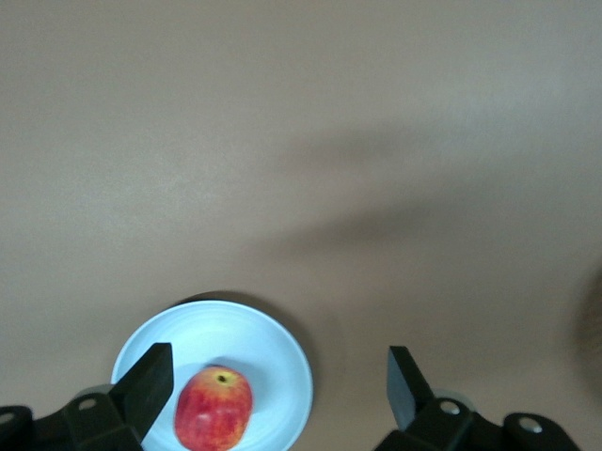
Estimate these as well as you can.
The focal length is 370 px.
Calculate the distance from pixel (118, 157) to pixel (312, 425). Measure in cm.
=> 34.9
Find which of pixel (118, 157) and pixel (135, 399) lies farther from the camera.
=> pixel (118, 157)
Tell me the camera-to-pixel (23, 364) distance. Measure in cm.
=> 37.4
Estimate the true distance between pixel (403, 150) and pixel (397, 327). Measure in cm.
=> 18.7
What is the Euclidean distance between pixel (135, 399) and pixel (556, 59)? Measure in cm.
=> 45.0
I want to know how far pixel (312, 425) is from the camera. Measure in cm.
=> 40.5
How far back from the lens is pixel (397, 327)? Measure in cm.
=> 39.4
